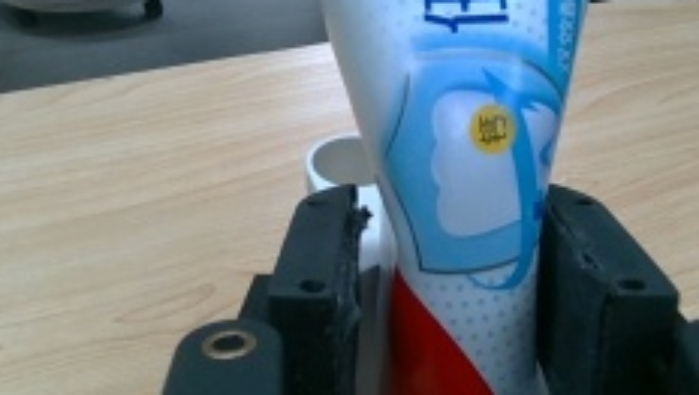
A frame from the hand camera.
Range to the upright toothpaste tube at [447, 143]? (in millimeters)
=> ~84 mm.
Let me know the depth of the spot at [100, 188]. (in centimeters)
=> ~29.9 cm.
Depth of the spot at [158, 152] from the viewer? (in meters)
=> ~0.321 m.
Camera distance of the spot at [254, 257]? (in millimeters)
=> ~263 mm.
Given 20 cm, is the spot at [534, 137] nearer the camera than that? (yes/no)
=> Yes.
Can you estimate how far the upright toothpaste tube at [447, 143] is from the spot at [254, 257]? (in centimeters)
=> ~18.9 cm.
